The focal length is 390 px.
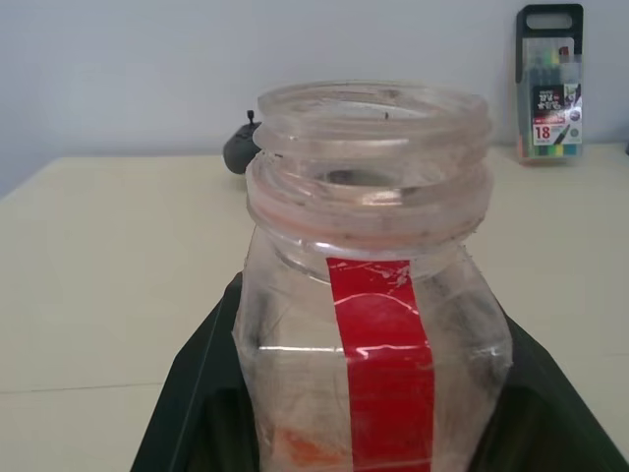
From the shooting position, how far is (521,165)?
0.51 m

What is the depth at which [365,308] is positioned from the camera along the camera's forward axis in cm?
6.6

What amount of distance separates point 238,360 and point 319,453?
0.02m

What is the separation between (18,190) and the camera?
471 millimetres

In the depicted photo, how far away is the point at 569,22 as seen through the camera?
50.2 cm

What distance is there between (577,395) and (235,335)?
59 millimetres

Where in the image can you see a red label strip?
[381,364]

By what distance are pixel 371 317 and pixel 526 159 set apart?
542mm

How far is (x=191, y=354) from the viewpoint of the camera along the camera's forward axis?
6.7 centimetres

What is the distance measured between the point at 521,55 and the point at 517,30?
3.5 centimetres

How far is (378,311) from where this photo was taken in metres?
0.07

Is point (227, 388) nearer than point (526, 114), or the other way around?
point (227, 388)

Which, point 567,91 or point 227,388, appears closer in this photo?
point 227,388

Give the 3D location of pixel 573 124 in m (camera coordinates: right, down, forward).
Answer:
(0.336, -0.146, 0.496)

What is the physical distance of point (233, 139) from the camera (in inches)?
16.36

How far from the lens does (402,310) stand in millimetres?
66

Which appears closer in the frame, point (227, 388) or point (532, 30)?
point (227, 388)

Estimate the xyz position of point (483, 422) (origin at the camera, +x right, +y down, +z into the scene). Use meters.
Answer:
(0.028, 0.031, 0.064)
